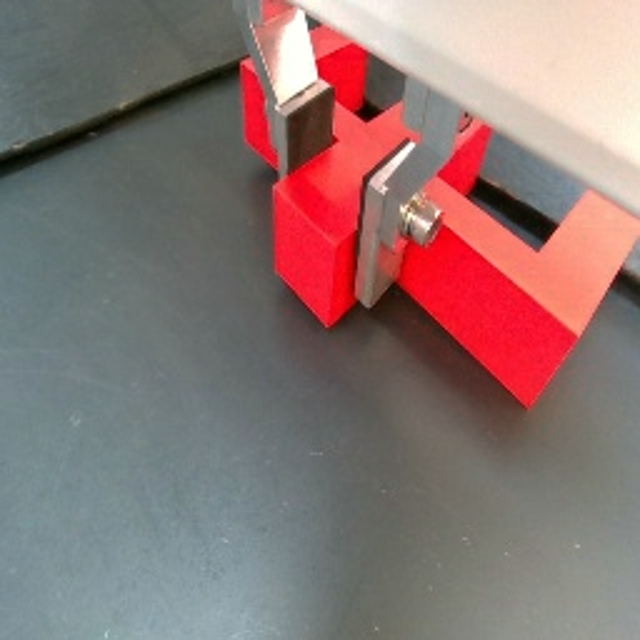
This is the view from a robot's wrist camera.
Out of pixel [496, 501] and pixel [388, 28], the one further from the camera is pixel [496, 501].
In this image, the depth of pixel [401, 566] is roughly 0.105 m.
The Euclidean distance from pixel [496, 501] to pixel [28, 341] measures 0.164 m.
